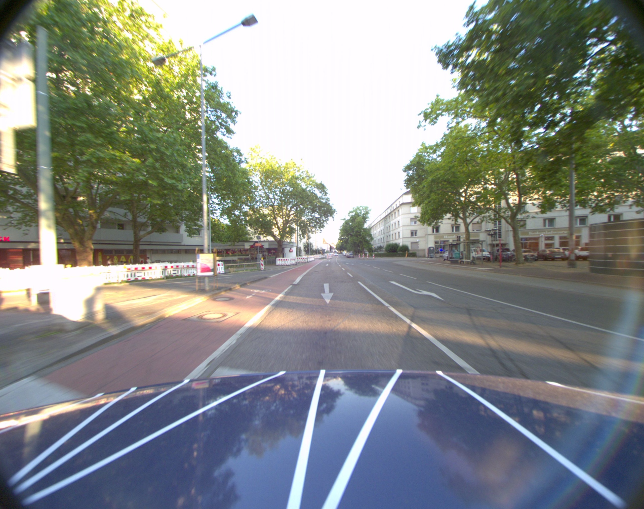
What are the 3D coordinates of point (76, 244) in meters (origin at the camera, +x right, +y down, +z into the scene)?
(-18.97, -0.96, 17.41)

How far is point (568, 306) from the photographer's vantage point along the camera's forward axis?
23.2 feet

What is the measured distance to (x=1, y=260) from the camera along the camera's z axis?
27781 millimetres

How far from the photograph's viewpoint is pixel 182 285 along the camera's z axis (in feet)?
45.6

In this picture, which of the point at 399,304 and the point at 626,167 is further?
the point at 626,167

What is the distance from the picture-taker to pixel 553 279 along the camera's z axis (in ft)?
41.8

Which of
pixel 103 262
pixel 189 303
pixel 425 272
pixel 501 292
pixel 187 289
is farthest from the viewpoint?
pixel 103 262

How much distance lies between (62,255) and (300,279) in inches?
1386

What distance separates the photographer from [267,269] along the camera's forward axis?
2609 cm

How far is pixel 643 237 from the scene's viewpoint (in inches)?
401

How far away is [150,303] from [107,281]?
36.0 feet

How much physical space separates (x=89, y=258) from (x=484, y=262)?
39.4 meters

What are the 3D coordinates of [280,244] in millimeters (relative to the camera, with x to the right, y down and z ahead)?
(-7684, -2259, 40387)

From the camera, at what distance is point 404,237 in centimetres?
5723

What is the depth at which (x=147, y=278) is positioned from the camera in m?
16.1

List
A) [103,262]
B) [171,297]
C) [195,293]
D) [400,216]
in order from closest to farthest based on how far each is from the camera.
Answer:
[171,297], [195,293], [103,262], [400,216]

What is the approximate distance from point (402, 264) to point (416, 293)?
21.5 meters

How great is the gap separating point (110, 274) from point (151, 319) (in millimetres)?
13055

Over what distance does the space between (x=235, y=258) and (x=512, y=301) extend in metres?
42.5

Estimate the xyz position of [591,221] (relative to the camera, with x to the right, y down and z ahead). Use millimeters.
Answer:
(43661, -5726, 36868)

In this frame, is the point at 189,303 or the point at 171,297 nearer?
the point at 189,303

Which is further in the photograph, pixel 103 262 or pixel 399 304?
pixel 103 262

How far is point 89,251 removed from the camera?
1844 cm
